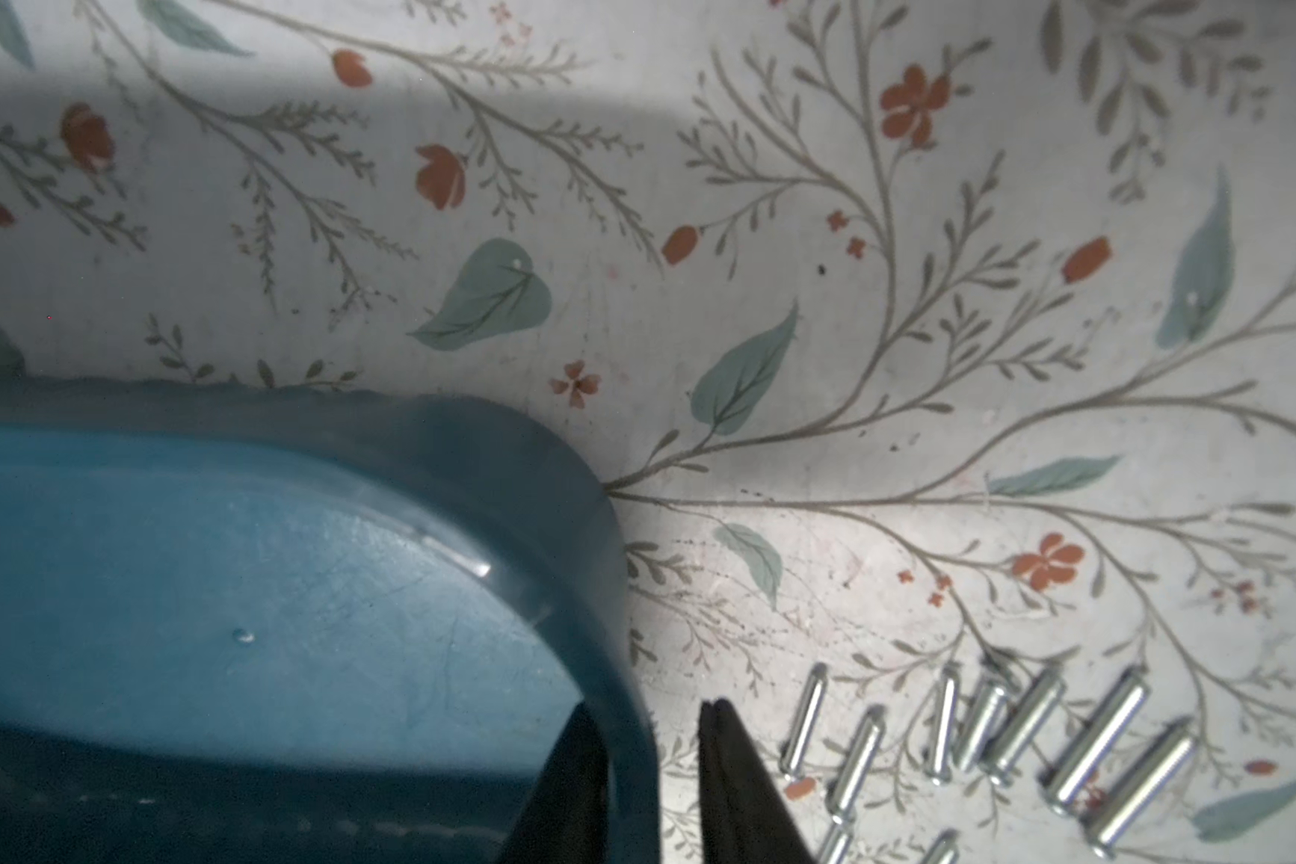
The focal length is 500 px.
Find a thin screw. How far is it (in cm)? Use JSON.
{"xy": [1126, 696], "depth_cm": 13.6}
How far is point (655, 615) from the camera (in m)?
0.14
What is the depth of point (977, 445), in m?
0.12
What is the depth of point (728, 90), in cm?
10.0
